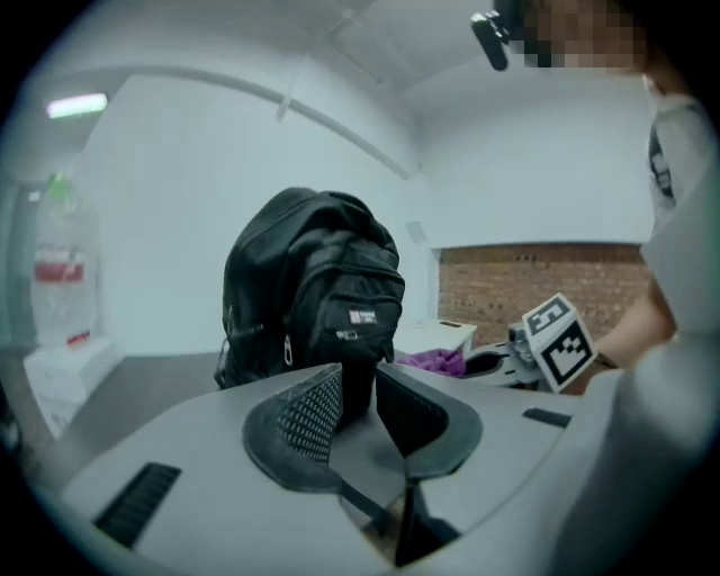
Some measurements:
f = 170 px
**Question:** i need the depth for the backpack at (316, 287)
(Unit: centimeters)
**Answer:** 20.7

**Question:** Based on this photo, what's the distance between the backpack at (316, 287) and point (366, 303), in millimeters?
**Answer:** 116

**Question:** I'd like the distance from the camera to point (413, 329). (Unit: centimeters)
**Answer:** 114.5

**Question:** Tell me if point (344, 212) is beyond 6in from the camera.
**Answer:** yep

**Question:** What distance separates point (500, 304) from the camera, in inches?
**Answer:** 46.8

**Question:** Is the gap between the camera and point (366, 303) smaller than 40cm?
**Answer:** yep

